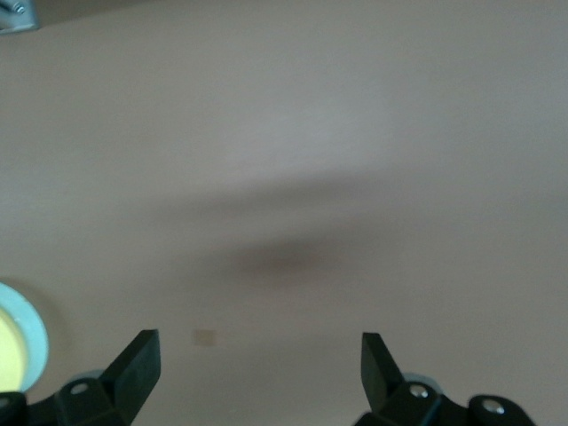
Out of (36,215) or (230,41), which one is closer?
(230,41)

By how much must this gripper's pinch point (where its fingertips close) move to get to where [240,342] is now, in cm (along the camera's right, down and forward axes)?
(-5.1, 11.2, 29.6)

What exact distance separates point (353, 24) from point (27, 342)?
56.8cm

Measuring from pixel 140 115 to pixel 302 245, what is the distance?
0.258 metres

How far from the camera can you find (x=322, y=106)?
1.367 ft

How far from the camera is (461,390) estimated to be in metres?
0.464

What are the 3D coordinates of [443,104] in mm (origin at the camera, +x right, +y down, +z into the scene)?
(191, -134, 414)

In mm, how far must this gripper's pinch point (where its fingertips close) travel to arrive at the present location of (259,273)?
284

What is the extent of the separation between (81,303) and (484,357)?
546 millimetres

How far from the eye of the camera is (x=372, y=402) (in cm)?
12.8

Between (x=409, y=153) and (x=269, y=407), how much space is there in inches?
15.31

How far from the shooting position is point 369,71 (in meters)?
0.410

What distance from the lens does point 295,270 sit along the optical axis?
445 millimetres

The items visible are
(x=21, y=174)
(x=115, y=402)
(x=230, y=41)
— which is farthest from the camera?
(x=21, y=174)

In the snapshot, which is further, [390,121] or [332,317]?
[332,317]

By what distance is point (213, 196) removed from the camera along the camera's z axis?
0.434 meters

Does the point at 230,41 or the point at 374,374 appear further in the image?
the point at 230,41

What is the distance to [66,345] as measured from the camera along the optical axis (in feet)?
1.527

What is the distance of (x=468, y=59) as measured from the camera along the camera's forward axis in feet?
1.333

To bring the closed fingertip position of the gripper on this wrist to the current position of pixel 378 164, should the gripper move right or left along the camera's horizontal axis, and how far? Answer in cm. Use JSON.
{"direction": "right", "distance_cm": 12.5}

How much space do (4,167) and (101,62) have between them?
18.4 centimetres

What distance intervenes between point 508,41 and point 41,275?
0.657 metres

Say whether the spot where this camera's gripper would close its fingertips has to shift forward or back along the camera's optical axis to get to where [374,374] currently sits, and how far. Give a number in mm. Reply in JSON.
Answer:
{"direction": "back", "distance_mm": 38}

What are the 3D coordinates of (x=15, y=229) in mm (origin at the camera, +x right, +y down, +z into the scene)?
(-354, 20, 445)

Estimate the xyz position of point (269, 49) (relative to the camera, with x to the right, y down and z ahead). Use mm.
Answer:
(-20, -197, 408)

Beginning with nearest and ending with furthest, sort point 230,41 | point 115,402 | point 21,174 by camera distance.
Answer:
point 115,402
point 230,41
point 21,174

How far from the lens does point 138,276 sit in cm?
45.0
